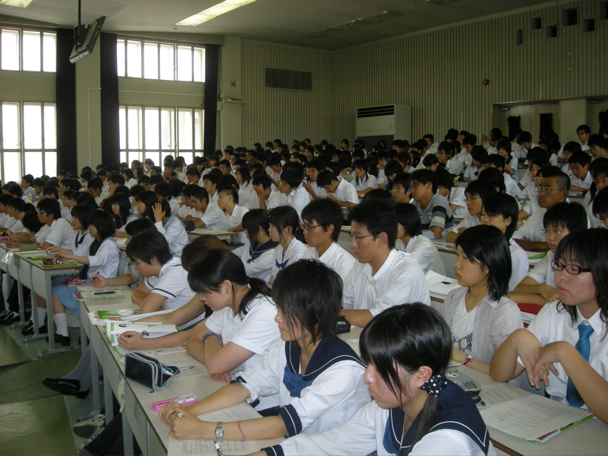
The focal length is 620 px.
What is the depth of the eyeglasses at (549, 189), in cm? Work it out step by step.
Endpoints: (536, 190), (564, 189)
Real size ≈ 17.4 cm
Size in the image = sqrt((564 - 536)^2 + (190 - 189)^2) = 28 px
Depth = focal length * real size / size in the image = 620 * 17.4 / 28 = 385.3 cm
